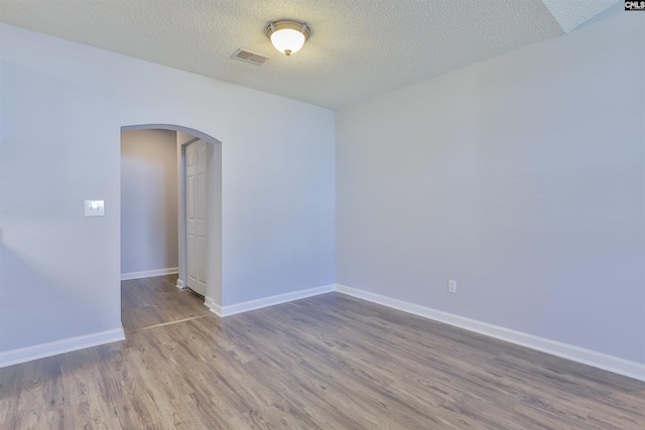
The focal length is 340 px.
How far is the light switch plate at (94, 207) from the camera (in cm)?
285.3
